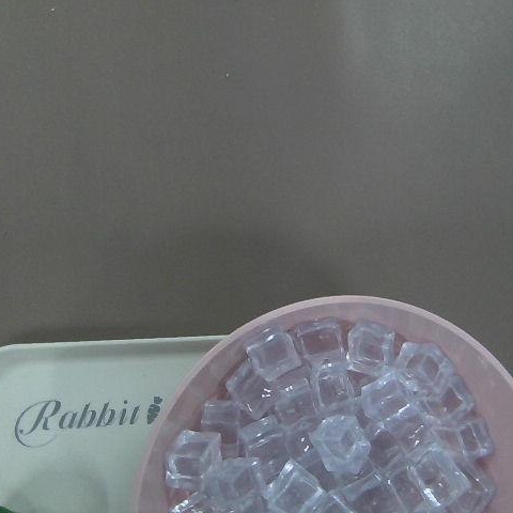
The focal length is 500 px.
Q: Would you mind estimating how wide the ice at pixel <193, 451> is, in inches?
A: About 1.1 in.
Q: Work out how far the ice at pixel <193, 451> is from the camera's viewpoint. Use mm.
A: About 251 mm.
